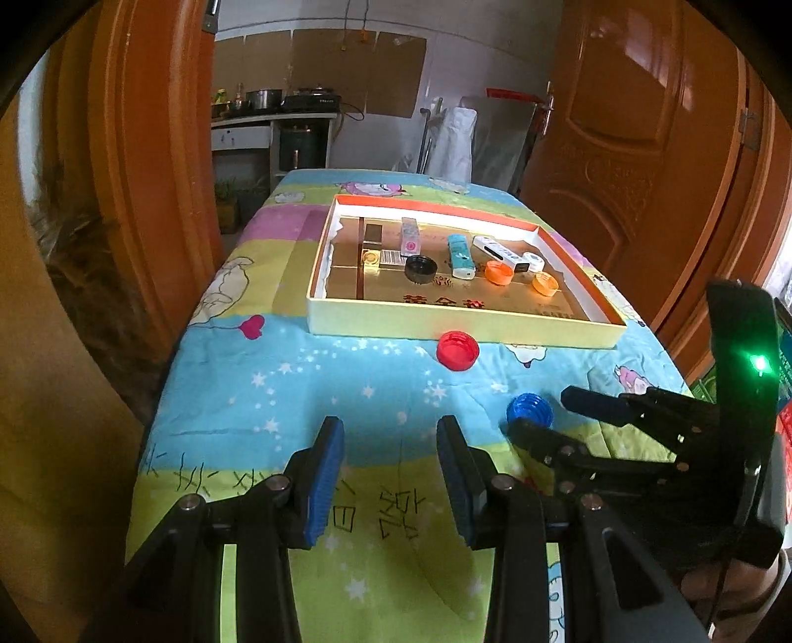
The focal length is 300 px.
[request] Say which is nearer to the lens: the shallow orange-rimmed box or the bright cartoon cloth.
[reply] The bright cartoon cloth.
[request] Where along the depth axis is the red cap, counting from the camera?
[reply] 9 inches.
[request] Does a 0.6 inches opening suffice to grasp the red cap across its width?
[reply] No.
